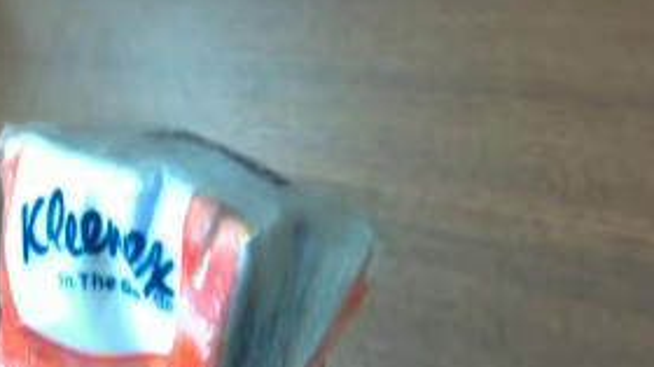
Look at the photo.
From where the picture was taken, the point at (367, 169) is about 31 centimeters away.
From where the picture was taken, the point at (470, 253) is about 29 centimeters away.
From where the picture was taken, the point at (615, 174) is about 28 centimeters away.
From where the picture was taken, the point at (61, 269) is about 10 centimeters away.
From where the picture was taken, the point at (643, 309) is about 27 centimeters away.
